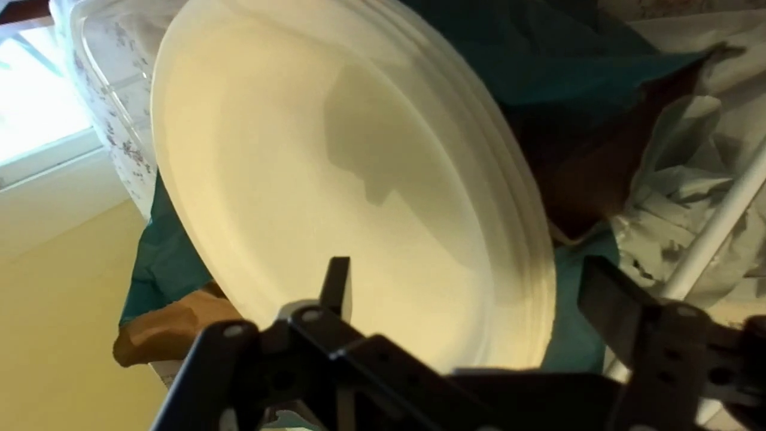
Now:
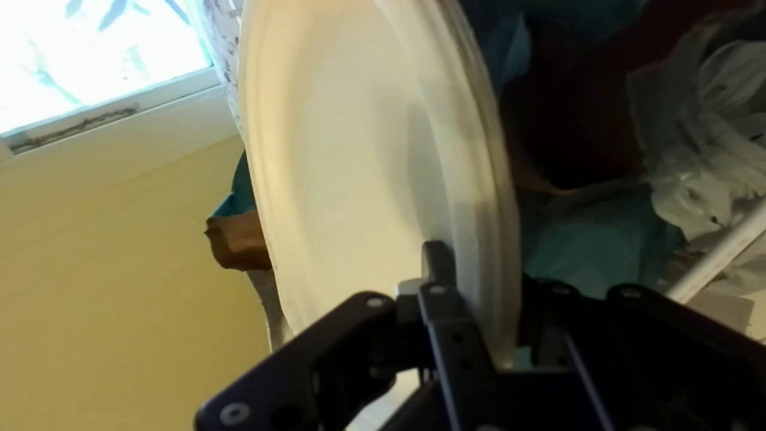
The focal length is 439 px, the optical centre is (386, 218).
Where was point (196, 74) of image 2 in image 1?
[73, 138]
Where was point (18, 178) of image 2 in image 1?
out of view
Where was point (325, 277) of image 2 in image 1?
hidden
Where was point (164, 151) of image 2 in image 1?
[41, 228]
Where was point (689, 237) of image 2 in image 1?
hidden
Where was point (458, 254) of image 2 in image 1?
moved
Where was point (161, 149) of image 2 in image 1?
[36, 226]
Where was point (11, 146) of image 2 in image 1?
out of view
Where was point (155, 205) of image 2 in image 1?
[34, 292]
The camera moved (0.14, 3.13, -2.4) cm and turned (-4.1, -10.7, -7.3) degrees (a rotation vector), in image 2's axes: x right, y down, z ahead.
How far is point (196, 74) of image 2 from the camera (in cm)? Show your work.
Same point in image 1: (73, 138)
Lens distortion: small
With the camera's turn undone = (73, 138) rotated by (4.1, 10.7, 7.3) degrees = (192, 84)
Disparity in y = 84 - 74 = 10 px
Pixels from centre = 84 - 218 = -134 px
Depth = (focal length * move down - pixels from centre * move ahead) / disparity = (439 * 3.13 - (-134) * (-2.4)) / 10 = (1374.07 - 321.6) / 10 = 1052.47 / 10 = 105.2 cm
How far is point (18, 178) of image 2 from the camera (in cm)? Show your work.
Same point in image 1: out of view, so can't triangulate
Depth ≈ 85.0 cm
